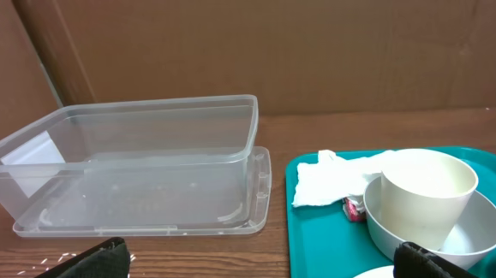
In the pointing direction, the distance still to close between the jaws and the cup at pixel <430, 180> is 15.6 centimetres.
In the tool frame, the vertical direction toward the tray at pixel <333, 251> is down.
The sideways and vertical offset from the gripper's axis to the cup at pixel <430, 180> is 16.0 centimetres to the right and 6.6 centimetres down.
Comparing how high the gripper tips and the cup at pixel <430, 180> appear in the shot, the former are lower.
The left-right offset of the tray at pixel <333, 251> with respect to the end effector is 7.3 centimetres to the right.
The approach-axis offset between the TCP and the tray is 14.5 centimetres.
